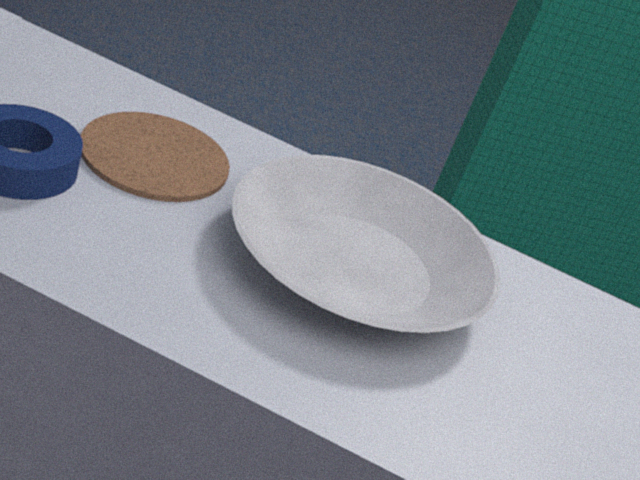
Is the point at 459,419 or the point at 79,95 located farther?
the point at 79,95

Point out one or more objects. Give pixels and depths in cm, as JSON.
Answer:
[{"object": "plate", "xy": [366, 243], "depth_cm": 54.4}]

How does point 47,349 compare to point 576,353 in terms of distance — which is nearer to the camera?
point 47,349

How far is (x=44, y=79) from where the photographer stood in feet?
1.932

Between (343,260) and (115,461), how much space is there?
0.160 metres

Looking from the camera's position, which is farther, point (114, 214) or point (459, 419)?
point (114, 214)

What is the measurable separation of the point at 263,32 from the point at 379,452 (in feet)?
10.134

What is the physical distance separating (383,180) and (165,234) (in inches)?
5.72

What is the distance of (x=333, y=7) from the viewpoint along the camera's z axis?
378.7 centimetres

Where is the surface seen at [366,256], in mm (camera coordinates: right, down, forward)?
(26, 9, 533)

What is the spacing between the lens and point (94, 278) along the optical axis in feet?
1.495

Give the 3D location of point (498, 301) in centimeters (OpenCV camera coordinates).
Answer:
(10.3, 3.5, 54.5)

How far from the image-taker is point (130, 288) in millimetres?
458

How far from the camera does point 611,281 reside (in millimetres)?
1978

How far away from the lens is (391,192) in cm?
57.2

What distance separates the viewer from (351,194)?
1.861ft

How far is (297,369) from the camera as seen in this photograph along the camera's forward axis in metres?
0.448

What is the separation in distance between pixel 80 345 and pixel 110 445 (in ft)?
0.194
